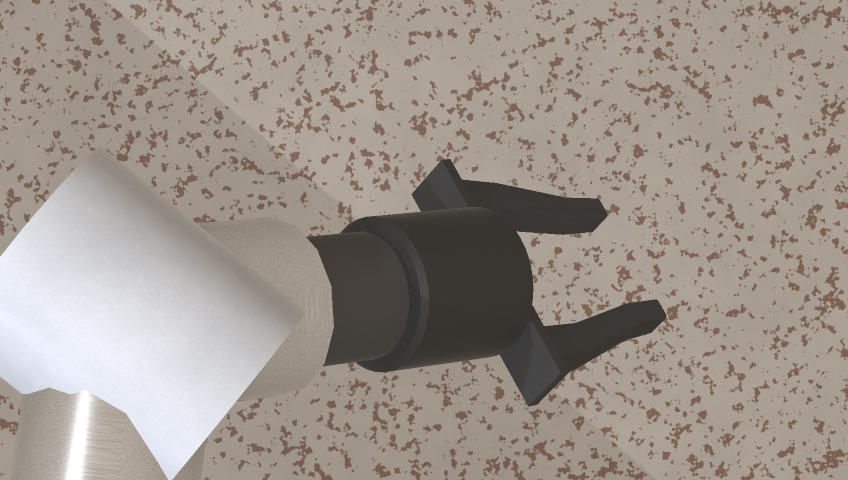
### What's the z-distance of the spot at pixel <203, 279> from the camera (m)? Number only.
1.00

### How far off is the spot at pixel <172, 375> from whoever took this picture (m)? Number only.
0.99

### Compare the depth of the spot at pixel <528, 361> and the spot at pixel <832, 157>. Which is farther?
spot at pixel <832, 157>

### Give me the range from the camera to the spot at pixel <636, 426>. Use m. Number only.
2.13

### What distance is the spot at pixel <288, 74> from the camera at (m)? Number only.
2.12

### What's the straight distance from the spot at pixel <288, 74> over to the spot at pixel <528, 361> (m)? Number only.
1.01

